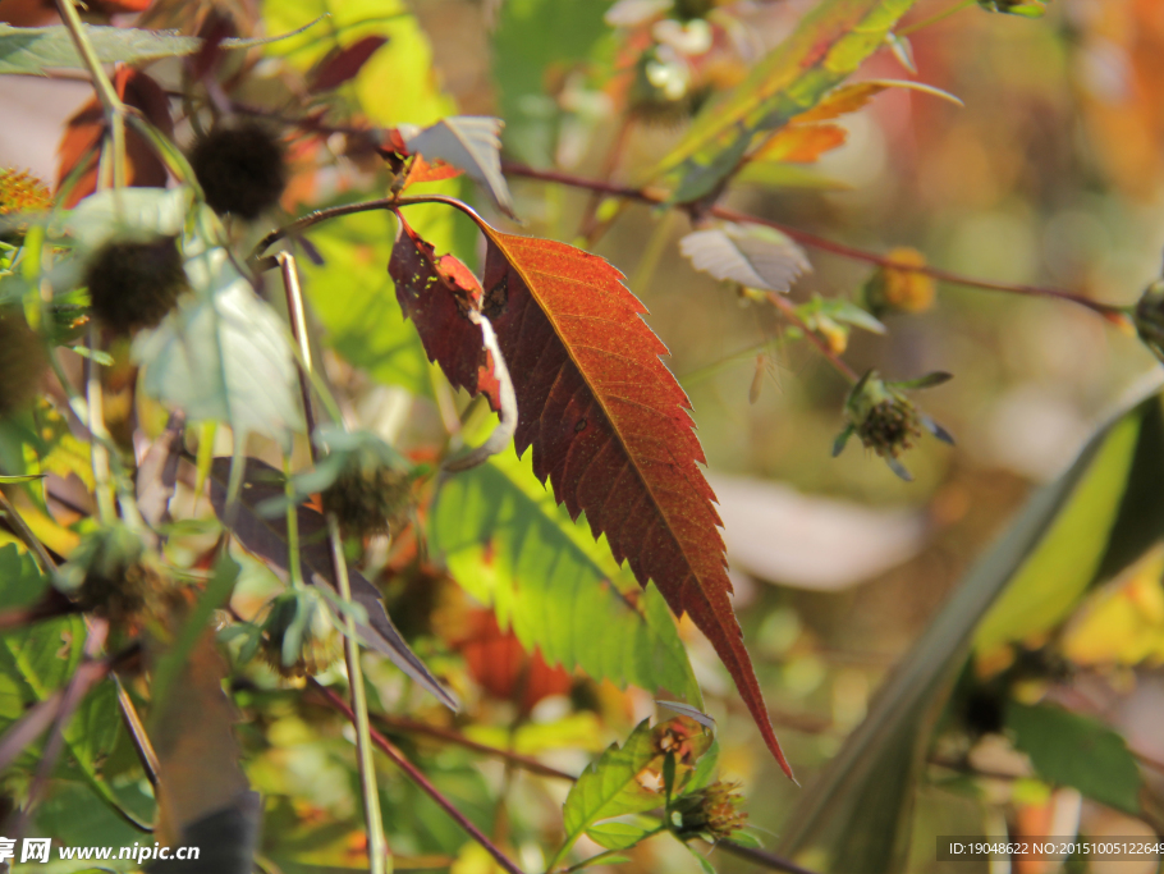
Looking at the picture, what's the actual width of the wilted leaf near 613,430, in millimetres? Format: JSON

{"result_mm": 18}

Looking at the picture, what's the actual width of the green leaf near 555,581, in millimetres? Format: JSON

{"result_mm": 18}

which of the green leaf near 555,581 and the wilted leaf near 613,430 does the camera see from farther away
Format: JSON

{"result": "green leaf"}

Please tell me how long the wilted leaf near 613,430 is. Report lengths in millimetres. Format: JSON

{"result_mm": 69}

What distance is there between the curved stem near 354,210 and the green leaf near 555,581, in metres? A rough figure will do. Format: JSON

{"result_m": 0.06}

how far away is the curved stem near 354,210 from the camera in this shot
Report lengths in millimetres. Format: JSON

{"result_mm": 105}

